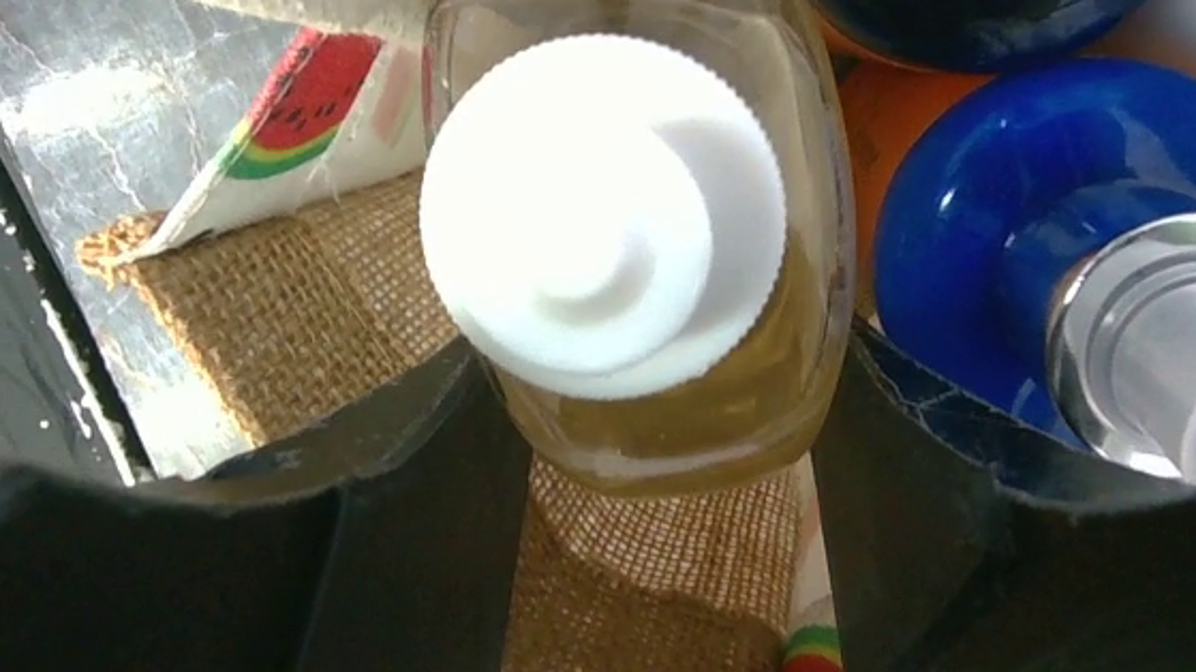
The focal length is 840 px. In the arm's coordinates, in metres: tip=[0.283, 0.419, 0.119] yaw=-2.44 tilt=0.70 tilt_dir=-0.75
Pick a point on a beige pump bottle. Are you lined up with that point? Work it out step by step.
Beige pump bottle: at (621, 236)
Spot straight below the gripper: (669, 311)
Error right in the image ≈ 0.003 m
Error up in the image ≈ 0.029 m
Image right, in the arm's axes = (cos(yaw), sin(yaw)) = (cos(-2.44), sin(-2.44)) = (-0.764, -0.645)
Image up, in the arm's axes = (-sin(yaw), cos(yaw)) = (0.645, -0.764)
Move = error right × image right + error up × image up = 0.003 × (-0.764, -0.645) + 0.029 × (0.645, -0.764) = (0.016, -0.024) m
New position = tip + move = (0.283, 0.419) + (0.016, -0.024) = (0.299, 0.395) m
Distance to move = √(0.016² + (-0.024)²) = 0.029 m
Lined up (within 0.02 m)? 0.029 ≥ 0.02, so no
